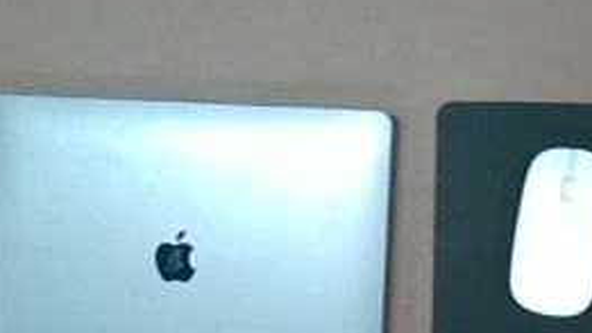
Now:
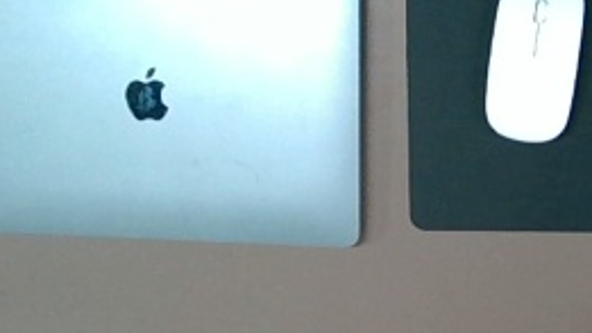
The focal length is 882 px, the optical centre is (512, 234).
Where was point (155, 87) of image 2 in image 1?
[184, 249]
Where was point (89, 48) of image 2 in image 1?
[123, 210]
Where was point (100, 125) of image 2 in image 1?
[128, 285]
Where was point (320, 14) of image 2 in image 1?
[351, 184]
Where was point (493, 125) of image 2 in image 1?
[517, 298]
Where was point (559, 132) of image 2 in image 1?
[584, 307]
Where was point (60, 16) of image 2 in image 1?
[97, 178]
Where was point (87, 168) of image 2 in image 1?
[111, 327]
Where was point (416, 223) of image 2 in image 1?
out of view
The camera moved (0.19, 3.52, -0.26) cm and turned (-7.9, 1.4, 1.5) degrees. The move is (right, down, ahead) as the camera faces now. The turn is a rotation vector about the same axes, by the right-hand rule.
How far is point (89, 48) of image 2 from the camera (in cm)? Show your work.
In image 1: (123, 210)
Lens distortion: small
Without the rotation = (123, 210) rotated by (7.9, -1.4, -1.5) degrees = (90, 97)
Disparity in y = 97 - 48 = 49 px
Pixels from centre = 97 - 234 = -137 px
Depth = (focal length · move down - pixels from centre · move ahead) / disparity = (882 · 3.52 - (-137) · (-0.26)) / 49 = (3104.64 - 35.62) / 49 = 3069.02 / 49 = 62.6 cm
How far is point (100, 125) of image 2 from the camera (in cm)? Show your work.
In image 1: (128, 285)
Lens distortion: small
Without the rotation = (128, 285) rotated by (7.9, -1.4, -1.5) degrees = (102, 174)
Disparity in y = 174 - 125 = 49 px
Pixels from centre = 174 - 234 = -60 px
Depth = (focal length · move down - pixels from centre · move ahead) / disparity = (882 · 3.52 - (-60) · (-0.26)) / 49 = (3104.64 - 15.6) / 49 = 3089.04 / 49 = 63.0 cm
